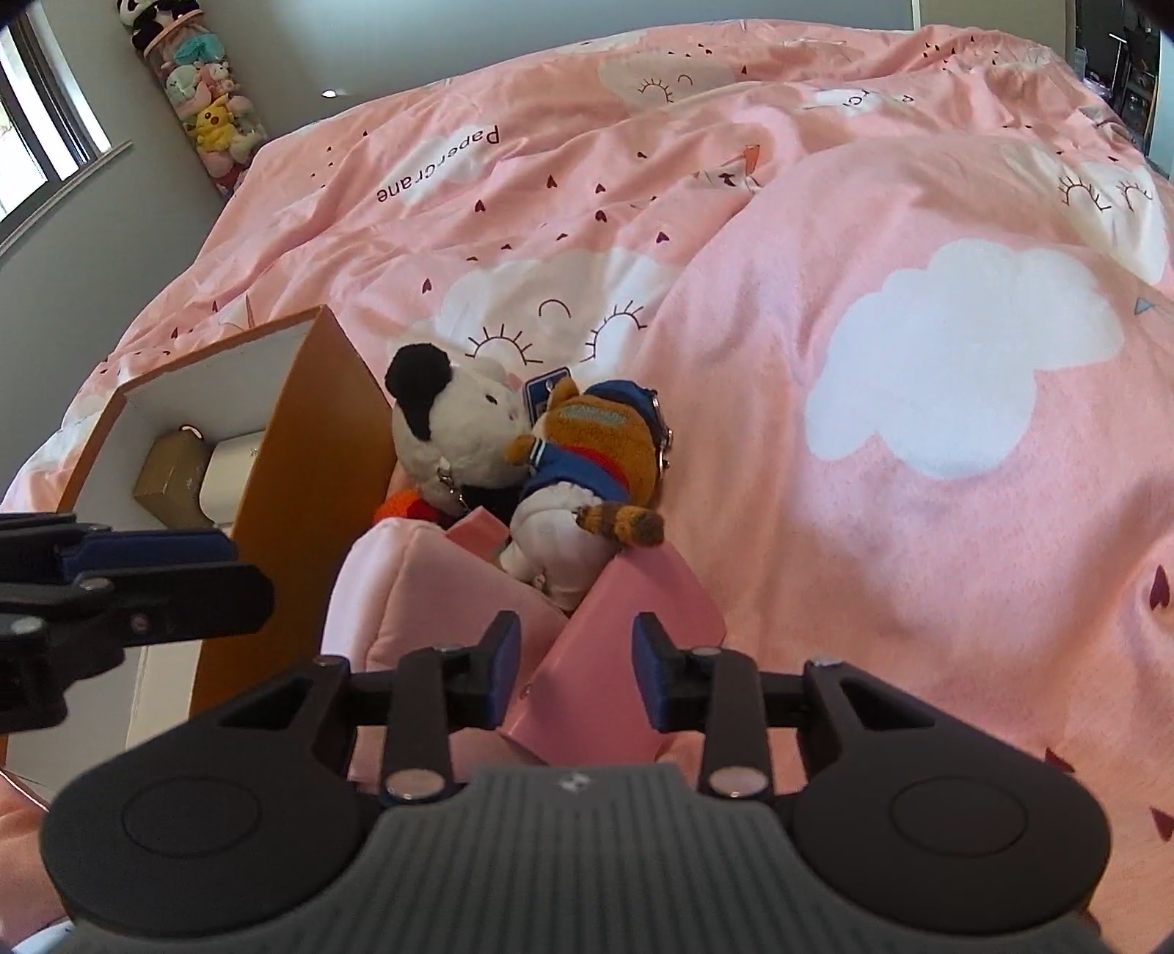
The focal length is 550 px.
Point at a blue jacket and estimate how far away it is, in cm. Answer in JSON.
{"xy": [566, 470], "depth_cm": 23.8}
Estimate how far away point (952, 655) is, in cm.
13.9
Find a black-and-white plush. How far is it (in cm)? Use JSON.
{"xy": [456, 419], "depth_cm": 25.2}
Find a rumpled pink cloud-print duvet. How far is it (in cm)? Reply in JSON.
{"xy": [954, 368], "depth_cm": 16.5}
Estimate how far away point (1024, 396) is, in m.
0.138
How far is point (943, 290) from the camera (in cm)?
18.1
